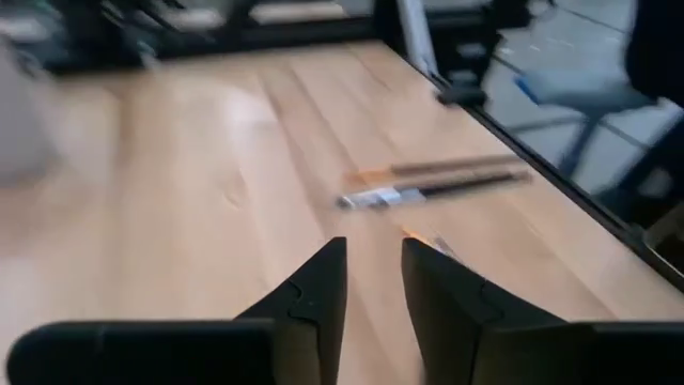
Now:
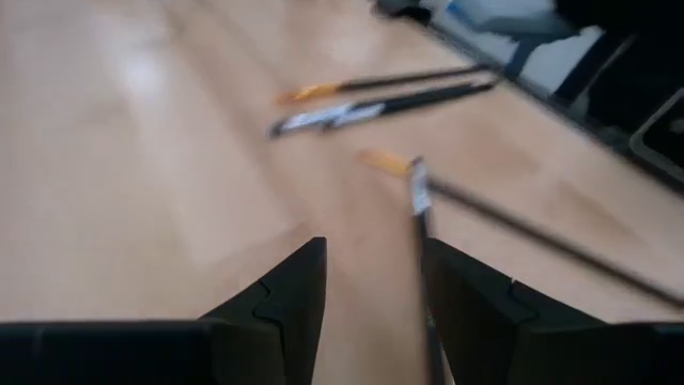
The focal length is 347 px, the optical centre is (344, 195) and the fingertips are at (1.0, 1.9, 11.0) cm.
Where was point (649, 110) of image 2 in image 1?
[663, 210]
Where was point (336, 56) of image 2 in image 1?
[395, 140]
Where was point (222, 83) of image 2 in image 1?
[306, 160]
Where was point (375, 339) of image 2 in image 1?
[385, 376]
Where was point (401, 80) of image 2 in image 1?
[447, 167]
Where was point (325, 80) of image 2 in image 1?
[384, 162]
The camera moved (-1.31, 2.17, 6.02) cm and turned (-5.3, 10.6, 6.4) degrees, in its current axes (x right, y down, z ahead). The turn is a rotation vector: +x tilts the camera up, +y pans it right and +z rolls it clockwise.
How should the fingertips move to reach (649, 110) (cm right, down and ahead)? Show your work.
Match in image 1: (663, 210)
Lens distortion: small
Without the rotation = (663, 210) rotated by (5.3, -10.6, -6.4) degrees = (560, 150)
Parallax in x = 560 - 649 = -89 px
Pixels from centre = 560 - 344 = 216 px
Depth = (focal length × move right - pixels from centre × move ahead) / parallax = (347 × (-1.31) - 216 × 6.02) / (-89) = (-454.57 - 1300.32) / (-89) = -1754.89 / (-89) = 19.7 cm
Right of the camera ≈ 17.5 cm
Down from the camera ≈ -4.9 cm
Offset = (right, down, depth) - fingertips = (17.5, -4.9, 19.7) - (1.0, 1.9, 11.0) = (16.5, -6.8, 8.7) cm
Between the fingers? no
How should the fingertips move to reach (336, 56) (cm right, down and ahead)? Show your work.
Match in image 1: (395, 140)
Lens distortion: small
Without the rotation = (395, 140) rotated by (5.3, -10.6, -6.4) degrees = (323, 105)
Parallax in y = 105 - 56 = 49 px
Pixels from centre = 105 - 195 = -90 px
Depth = (focal length × move down - pixels from centre × move ahead) / parallax = (347 × 2.17 - (-90) × 6.02) / 49 = (752.99 - (-541.8)) / 49 = 1294.79 / 49 = 26.4 cm
Right of the camera = (x - centre x) × depth / focal length = (336 - 344) × 26.4 / 347 = -0.6 cm
Down from the camera = (y - centre y) × depth / focal length = (56 - 195) × 26.4 / 347 = -10.6 cm
Offset = (right, down, depth) - fingertips = (-0.6, -10.6, 26.4) - (1.0, 1.9, 11.0) = (-1.6, -12.5, 15.4) cm
Between the fingers? no
